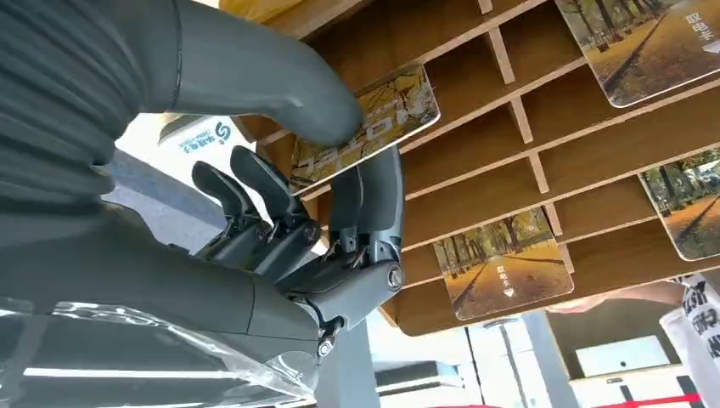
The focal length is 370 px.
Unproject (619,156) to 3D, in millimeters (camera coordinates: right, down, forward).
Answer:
(103, -20, 145)

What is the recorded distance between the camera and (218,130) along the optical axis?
0.706 feet

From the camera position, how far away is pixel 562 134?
138 mm

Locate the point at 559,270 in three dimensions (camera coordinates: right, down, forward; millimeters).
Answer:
(88, 29, 162)

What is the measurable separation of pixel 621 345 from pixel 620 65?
8.058 feet

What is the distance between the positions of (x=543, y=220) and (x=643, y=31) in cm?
8.3

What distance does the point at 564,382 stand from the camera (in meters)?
2.748

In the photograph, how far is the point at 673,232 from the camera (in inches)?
5.83

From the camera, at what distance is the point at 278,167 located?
6.33 inches

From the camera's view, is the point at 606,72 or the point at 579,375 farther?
the point at 579,375

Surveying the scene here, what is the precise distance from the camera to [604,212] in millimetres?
162

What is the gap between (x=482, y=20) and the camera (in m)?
0.120

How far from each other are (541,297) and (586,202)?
0.159 ft

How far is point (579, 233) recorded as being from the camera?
163 millimetres

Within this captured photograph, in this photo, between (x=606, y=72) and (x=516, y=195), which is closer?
(x=606, y=72)

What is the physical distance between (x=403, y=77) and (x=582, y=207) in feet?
0.345

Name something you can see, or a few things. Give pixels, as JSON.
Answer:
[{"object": "card", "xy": [374, 123]}]

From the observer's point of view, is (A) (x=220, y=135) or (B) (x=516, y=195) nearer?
(B) (x=516, y=195)
